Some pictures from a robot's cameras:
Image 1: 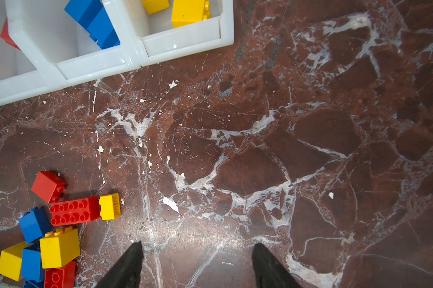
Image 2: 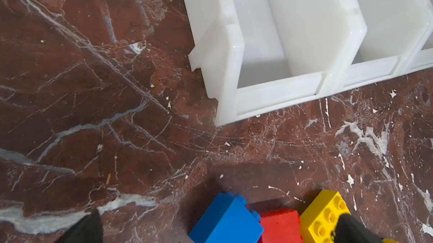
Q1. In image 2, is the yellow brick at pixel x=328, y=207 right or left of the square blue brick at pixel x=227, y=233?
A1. right

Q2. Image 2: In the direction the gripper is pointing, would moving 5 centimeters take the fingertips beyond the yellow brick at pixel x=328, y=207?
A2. no

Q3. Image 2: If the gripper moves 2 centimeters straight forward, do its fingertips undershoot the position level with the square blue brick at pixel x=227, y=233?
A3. yes

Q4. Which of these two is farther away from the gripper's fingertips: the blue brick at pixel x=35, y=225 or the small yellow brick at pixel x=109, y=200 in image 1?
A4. the blue brick

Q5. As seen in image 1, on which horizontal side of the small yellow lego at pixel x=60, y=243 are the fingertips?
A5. right

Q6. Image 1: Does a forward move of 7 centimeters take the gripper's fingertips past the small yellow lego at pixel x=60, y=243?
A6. no

